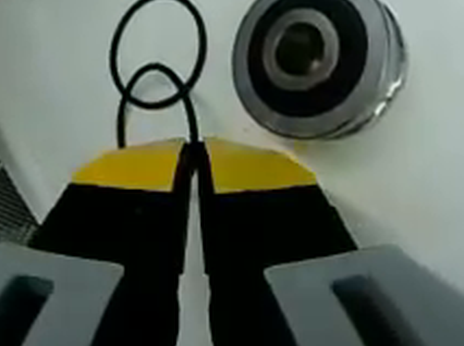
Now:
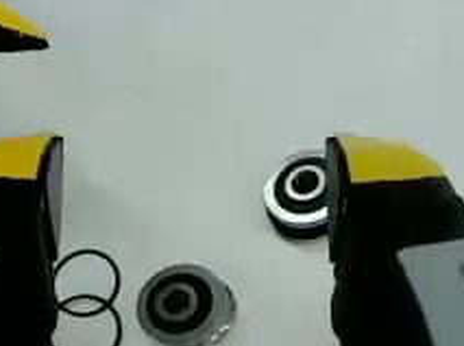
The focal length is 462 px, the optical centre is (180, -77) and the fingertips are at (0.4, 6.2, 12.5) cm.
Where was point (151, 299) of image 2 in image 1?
[255, 51]
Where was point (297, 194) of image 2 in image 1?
out of view
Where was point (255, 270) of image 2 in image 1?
out of view
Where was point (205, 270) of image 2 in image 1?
out of view
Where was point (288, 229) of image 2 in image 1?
out of view
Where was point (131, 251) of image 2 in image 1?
out of view
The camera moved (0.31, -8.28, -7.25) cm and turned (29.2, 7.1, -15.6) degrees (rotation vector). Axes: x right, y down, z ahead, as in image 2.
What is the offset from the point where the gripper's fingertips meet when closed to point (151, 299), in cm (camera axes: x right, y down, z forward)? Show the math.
In image 1: (255, 51)
Lens distortion: too large to triangulate
Depth ≈ 15.3 cm
Right of the camera ≈ -1.3 cm
Down from the camera ≈ 16.6 cm
From the fingertips = (right, down, depth) − fingertips = (-1.3, 16.6, 15.3) − (0.4, 6.2, 12.5) = (-1.7, 10.4, 2.8) cm
Between the fingers? no
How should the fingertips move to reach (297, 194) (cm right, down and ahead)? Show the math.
In image 1: out of view, so can't triangulate
Depth ≈ 17.6 cm
Right of the camera ≈ 5.2 cm
Down from the camera ≈ 12.2 cm
From the fingertips = (right, down, depth) − fingertips = (5.2, 12.2, 17.6) − (0.4, 6.2, 12.5) = (4.8, 6.0, 5.1) cm
Between the fingers? no
